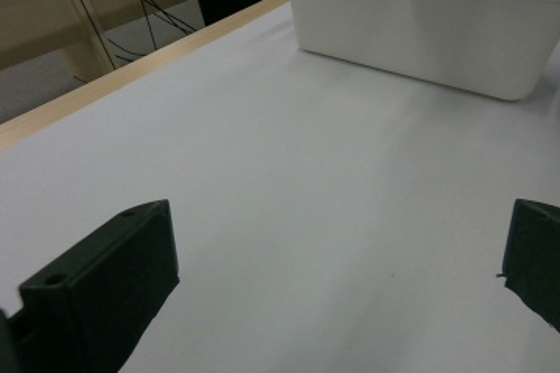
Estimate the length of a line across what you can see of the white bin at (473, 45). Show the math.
True size ~ 24.7 cm
Opposite edges: (308, 49), (551, 49)
Size in pixels = 551 - 308 = 243 px
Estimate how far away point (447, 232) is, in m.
0.22
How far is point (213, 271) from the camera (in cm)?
21.2
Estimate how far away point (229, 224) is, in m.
0.24
